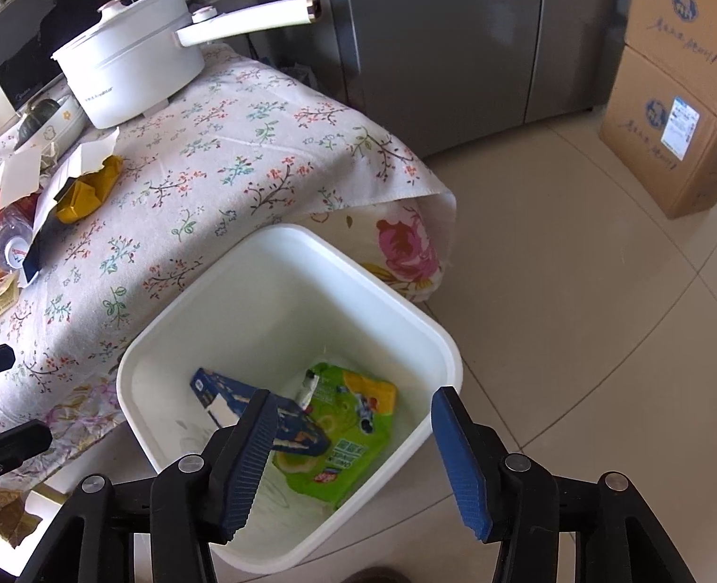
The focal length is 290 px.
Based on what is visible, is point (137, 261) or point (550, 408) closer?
point (137, 261)

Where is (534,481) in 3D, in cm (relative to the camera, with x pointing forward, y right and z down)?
(6.1, 4.4, 4.7)

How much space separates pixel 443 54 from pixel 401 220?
0.43m

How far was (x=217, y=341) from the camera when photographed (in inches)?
12.19

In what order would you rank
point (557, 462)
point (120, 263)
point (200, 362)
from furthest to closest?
point (557, 462) > point (200, 362) > point (120, 263)

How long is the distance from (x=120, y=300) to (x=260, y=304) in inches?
5.76

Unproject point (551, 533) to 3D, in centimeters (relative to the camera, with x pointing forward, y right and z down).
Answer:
(4.5, 4.1, 5.0)

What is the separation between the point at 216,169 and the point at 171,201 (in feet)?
0.17

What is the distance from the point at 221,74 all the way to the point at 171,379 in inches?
17.49

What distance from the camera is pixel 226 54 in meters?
0.44

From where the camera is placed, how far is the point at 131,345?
0.770ft

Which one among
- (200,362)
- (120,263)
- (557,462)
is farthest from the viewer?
(557,462)

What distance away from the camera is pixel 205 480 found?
0.209ft

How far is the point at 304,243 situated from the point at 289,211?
0.03 metres

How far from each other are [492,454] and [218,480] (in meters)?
0.07

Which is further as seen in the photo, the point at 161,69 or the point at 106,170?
the point at 161,69

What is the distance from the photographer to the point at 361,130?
278mm

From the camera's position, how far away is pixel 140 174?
0.28m

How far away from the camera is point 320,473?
0.34m

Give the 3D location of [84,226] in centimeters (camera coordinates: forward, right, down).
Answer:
(25.0, -29.3, -7.2)

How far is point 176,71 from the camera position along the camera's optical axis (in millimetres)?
364

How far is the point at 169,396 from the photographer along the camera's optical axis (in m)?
0.27
